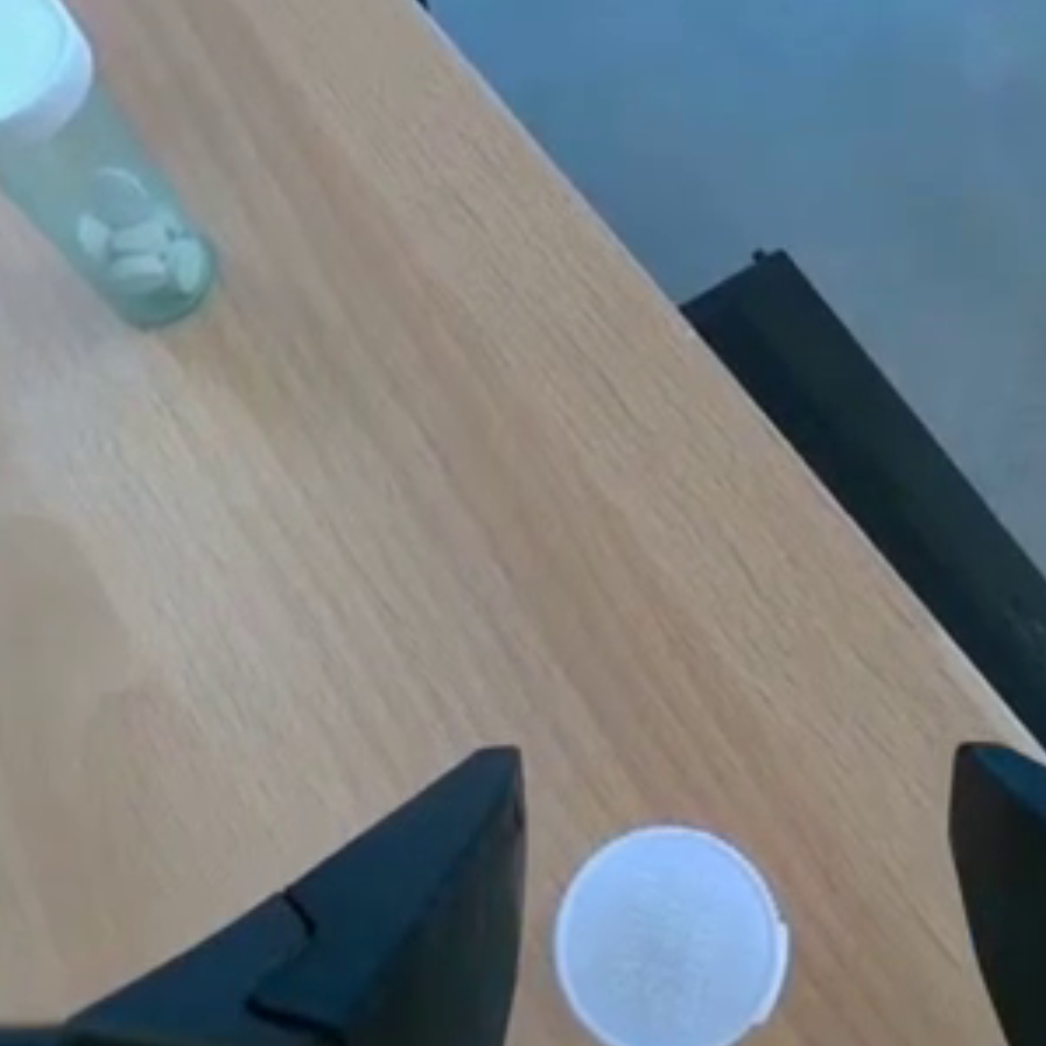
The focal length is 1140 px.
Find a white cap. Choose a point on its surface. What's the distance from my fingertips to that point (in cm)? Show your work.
Where the fingertips would meet: pixel (760, 790), depth ~ 10.9 cm
White cap: pixel (669, 921), depth ~ 13.0 cm
Forward = object depth - fingertip depth = 13.0 - 10.9 = 2.1 cm
Right of the fingertips ~ -0.8 cm
Down from the fingertips ~ 1.9 cm
Straight-line distance = sqrt(forward**2 + right**2 + down**2) = sqrt(2.1**2 + (-0.8)**2 + 1.9**2) = 2.9 cm
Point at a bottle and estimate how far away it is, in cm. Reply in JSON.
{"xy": [1, 85], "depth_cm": 16.2}
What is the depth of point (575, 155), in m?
1.372
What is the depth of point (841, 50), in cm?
142.1
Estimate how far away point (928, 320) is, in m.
1.293
